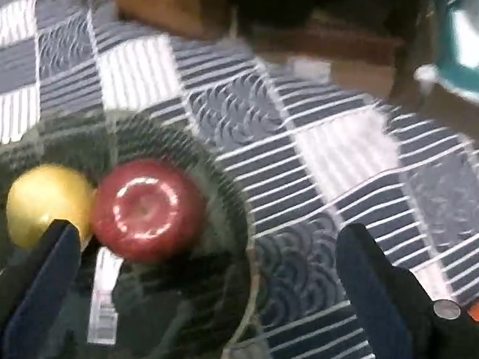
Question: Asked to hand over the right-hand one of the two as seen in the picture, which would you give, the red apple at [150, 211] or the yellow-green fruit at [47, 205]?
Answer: the red apple

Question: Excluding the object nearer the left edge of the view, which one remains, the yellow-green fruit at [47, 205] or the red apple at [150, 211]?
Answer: the red apple

